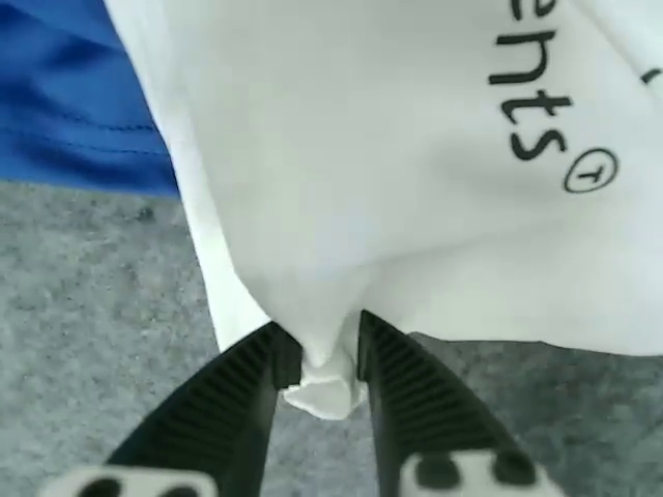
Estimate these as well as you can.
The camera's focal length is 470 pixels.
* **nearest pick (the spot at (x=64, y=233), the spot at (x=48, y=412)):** spot at (x=64, y=233)
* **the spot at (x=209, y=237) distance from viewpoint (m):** 0.133
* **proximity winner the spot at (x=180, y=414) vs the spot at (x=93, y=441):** spot at (x=180, y=414)
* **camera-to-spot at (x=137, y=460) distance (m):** 0.078
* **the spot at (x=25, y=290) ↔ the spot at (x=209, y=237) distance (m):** 0.068
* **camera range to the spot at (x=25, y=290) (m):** 0.151
